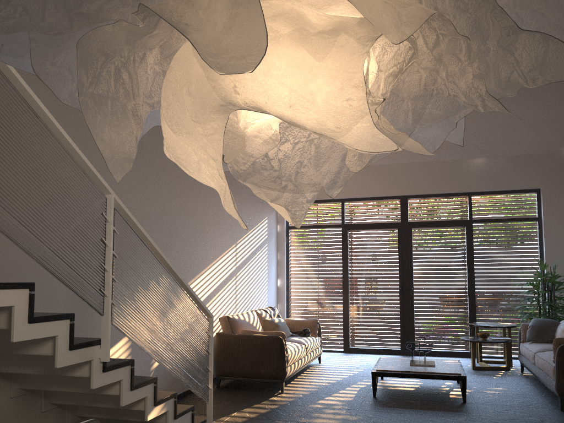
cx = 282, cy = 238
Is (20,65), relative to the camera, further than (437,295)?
No

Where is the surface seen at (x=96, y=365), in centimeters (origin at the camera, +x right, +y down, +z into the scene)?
(-109, 75, 286)

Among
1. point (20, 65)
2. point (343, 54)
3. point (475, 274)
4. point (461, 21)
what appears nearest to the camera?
point (343, 54)

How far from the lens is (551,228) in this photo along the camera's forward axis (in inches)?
323

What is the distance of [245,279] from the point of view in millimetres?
7803

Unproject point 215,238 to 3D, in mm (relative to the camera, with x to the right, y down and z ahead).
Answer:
(-919, -2, 6699)

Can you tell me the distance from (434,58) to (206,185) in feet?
19.0

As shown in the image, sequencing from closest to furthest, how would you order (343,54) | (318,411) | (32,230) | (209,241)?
(343,54), (32,230), (318,411), (209,241)

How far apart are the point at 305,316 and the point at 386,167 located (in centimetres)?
324

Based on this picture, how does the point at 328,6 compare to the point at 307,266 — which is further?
the point at 307,266

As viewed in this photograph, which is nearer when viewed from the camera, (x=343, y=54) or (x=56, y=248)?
(x=343, y=54)

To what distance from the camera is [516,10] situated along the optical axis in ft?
2.60

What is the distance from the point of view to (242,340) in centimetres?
604

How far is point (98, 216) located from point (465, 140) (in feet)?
19.6

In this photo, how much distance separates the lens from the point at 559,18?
72cm

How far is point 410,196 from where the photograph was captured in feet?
29.5

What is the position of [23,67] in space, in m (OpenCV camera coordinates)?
(-0.48, -0.32, 0.90)

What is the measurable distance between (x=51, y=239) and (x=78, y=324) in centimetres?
179

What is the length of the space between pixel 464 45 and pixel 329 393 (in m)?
5.55

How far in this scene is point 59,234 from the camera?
2522 millimetres

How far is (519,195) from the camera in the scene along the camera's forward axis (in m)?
8.55

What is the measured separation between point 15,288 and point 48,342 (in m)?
0.48

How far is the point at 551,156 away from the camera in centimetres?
829
